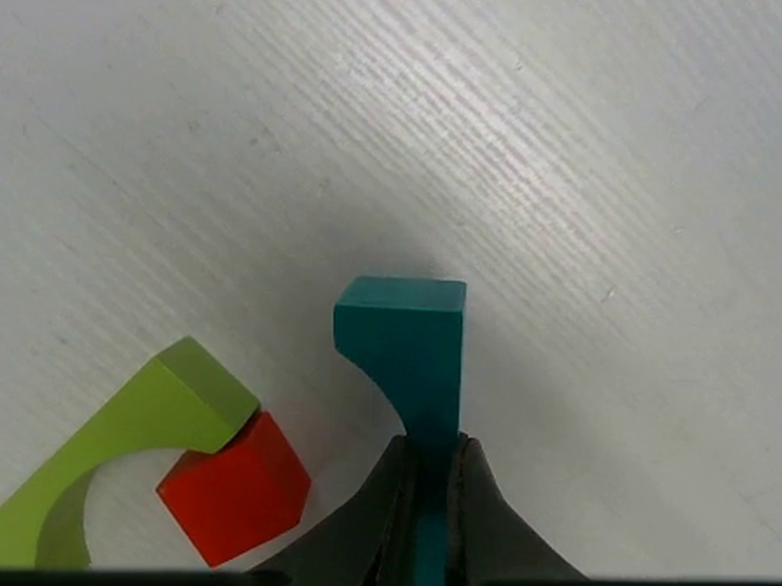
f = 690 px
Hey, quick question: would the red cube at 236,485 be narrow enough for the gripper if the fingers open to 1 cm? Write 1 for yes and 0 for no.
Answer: 0
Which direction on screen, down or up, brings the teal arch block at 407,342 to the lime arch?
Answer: Down.
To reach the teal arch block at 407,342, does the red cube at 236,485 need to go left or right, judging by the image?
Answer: Right.
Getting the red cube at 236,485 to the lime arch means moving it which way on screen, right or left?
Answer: Left.
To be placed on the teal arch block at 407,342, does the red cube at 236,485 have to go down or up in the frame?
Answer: Up.
